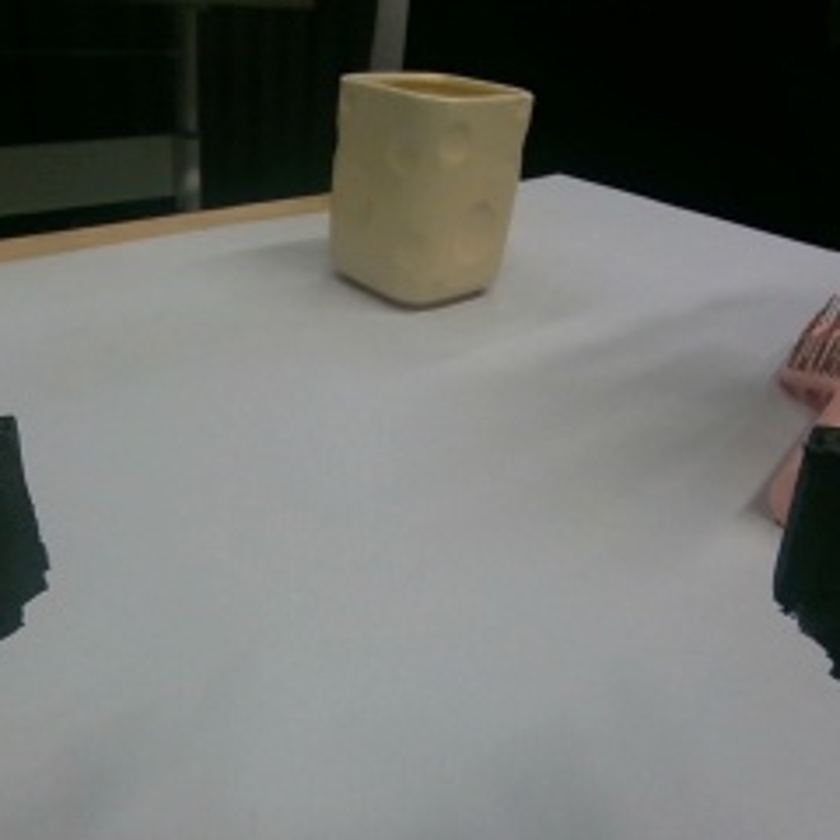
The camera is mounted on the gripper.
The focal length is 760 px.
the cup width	0.097 metres.
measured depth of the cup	0.362 metres.
